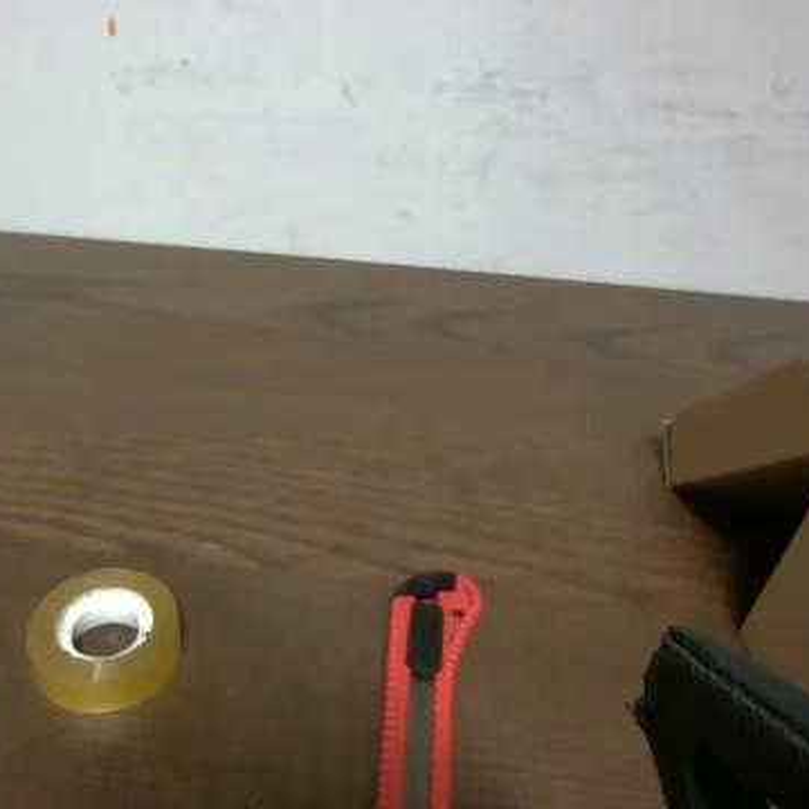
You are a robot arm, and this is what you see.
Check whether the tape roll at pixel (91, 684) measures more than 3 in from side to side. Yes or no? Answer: No
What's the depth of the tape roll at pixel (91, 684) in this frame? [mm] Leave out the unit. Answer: 260
